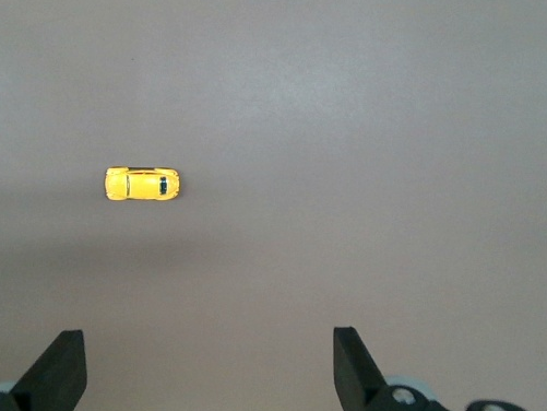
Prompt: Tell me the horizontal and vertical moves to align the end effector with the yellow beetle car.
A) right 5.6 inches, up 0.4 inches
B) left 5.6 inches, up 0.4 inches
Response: B

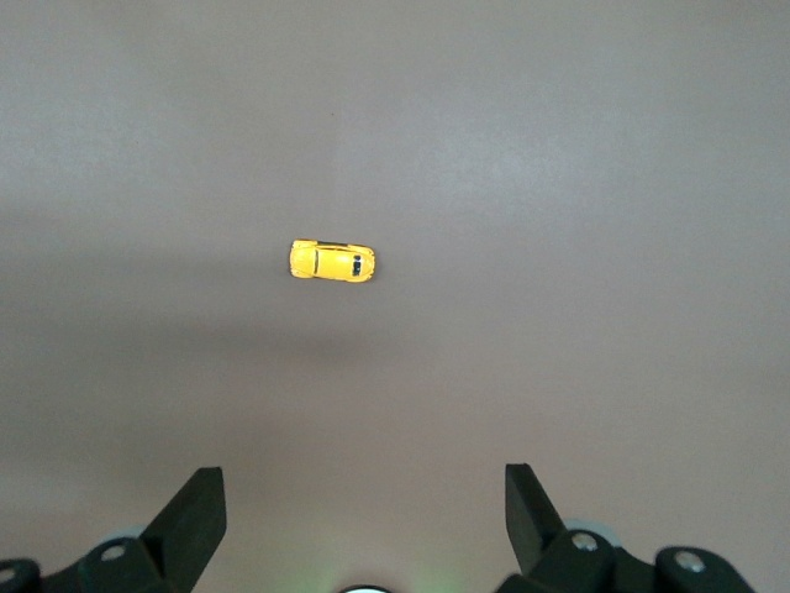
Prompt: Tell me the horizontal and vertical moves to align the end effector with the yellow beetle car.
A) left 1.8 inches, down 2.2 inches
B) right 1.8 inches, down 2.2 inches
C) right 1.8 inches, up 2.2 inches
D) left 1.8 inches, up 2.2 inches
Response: D

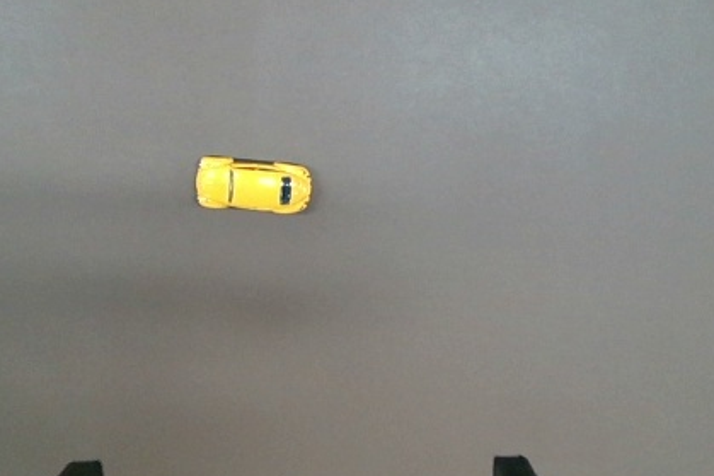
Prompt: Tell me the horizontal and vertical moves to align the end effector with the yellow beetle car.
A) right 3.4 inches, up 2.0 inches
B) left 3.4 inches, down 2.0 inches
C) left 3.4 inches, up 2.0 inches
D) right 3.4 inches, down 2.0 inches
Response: C

